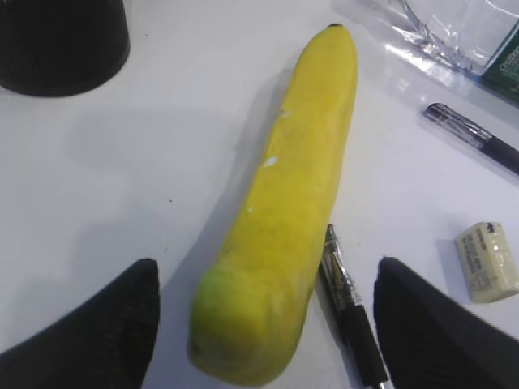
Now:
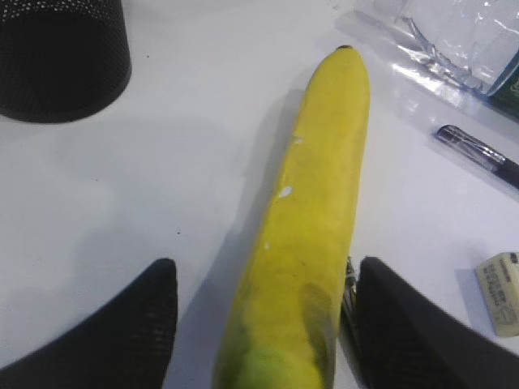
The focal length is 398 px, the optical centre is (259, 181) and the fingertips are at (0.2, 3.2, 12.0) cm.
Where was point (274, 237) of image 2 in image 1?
[257, 201]
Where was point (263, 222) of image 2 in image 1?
[249, 188]
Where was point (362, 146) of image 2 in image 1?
[348, 119]
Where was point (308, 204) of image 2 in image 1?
[292, 172]
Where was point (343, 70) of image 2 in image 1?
[332, 47]
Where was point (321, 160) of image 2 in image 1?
[306, 132]
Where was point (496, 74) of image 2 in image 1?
[489, 55]
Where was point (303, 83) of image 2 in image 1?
[295, 61]
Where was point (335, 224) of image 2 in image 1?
[317, 190]
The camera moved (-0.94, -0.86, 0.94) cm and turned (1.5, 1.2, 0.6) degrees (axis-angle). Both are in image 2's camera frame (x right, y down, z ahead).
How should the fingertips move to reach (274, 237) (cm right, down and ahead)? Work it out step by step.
Match in image 1: (257, 201)
Lens distortion: small
Corrected for the turn = (257, 201) rotated by (-1.5, -1.2, -0.6) degrees = (249, 212)
Disparity in x = 249 - 274 = -25 px
Pixels from centre = 249 - 259 = -10 px
Depth = (focal length * move right - pixels from centre * move ahead) / disparity = (398 * (-0.94) - (-10) * 0.94) / (-25) = (-374.12 - (-9.4)) / (-25) = -364.72 / (-25) = 14.6 cm
Right of the camera = (x - centre x) * depth / focal length = (274 - 259) * 14.6 / 398 = 0.6 cm
Down from the camera = (y - centre y) * depth / focal length = (237 - 181) * 14.6 / 398 = 2.1 cm
Offset = (right, down, depth) - fingertips = (0.6, 2.1, 14.6) - (0.2, 3.2, 12.0) = (0.4, -1.1, 2.6) cm
Between the fingers? no
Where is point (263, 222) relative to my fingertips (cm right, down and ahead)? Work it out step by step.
Match in image 1: (249, 188)
Lens distortion: small
Corrected for the turn = (249, 188) rotated by (-1.5, -1.2, -0.6) degrees = (241, 199)
Disparity in y = 199 - 222 = -23 px
Pixels from centre = 199 - 181 = 18 px
Depth = (focal length * move down - pixels from centre * move ahead) / disparity = (398 * (-0.86) - 18 * 0.94) / (-23) = (-342.28 - 16.92) / (-23) = -359.2 / (-23) = 15.6 cm
Right of the camera = (x - centre x) * depth / focal length = (263 - 259) * 15.6 / 398 = 0.2 cm
Down from the camera = (y - centre y) * depth / focal length = (222 - 181) * 15.6 / 398 = 1.6 cm
Offset = (right, down, depth) - fingertips = (0.2, 1.6, 15.6) - (0.2, 3.2, 12.0) = (0.0, -1.6, 3.6) cm
Between the fingers? no
